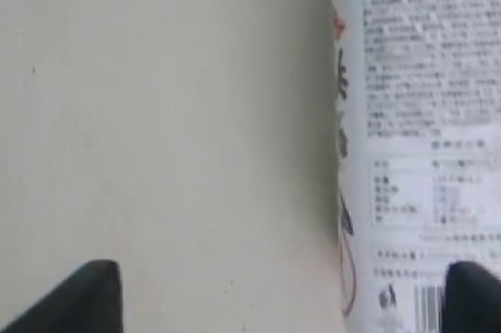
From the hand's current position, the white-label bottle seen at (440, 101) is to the right.
